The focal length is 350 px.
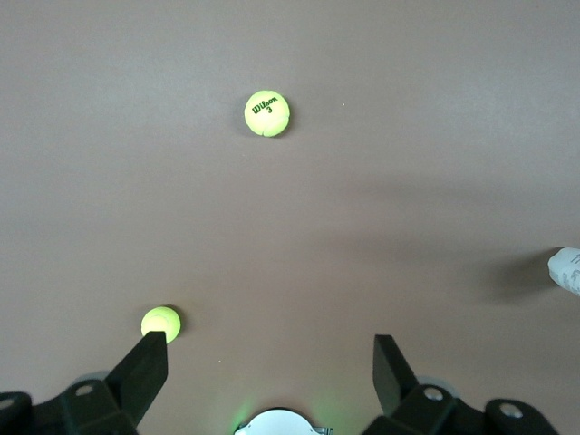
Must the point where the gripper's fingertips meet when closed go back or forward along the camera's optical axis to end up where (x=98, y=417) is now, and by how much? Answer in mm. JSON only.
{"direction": "back", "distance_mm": 72}

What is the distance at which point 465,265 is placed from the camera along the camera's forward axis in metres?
0.631

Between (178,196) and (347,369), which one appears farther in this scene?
(347,369)

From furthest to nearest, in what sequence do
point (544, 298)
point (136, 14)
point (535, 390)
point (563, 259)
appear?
point (535, 390), point (544, 298), point (563, 259), point (136, 14)

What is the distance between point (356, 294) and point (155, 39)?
0.549 meters

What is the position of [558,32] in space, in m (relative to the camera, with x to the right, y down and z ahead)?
(0.409, -0.291, 0.537)

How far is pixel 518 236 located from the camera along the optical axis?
616mm

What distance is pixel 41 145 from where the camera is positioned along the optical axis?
598 millimetres

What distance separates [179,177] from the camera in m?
0.606

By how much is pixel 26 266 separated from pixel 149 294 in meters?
0.234

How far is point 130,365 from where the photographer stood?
12.1cm

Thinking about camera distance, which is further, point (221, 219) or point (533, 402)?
point (533, 402)

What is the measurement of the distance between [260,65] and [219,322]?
0.464 meters

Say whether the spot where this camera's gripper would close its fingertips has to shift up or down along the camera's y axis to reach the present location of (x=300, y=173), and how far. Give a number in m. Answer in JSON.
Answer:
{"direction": "up", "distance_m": 0.144}

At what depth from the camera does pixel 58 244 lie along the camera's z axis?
640mm

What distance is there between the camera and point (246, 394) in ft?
2.323

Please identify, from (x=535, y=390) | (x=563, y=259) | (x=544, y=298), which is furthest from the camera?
(x=535, y=390)

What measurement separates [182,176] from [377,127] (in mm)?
340

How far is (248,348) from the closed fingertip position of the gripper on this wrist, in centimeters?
55.5

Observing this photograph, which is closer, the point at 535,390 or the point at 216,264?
the point at 216,264

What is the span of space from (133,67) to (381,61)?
398 mm

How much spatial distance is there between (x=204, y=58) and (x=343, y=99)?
0.233m

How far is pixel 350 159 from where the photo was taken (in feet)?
1.940

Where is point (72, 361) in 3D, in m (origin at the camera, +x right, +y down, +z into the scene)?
(-0.442, 0.281, 0.700)

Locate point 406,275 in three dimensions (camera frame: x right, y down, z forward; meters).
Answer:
(0.207, 0.098, 0.638)

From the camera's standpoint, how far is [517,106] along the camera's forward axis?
564mm

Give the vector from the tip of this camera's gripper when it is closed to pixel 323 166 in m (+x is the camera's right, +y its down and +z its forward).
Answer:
(0.063, -0.155, 0.431)
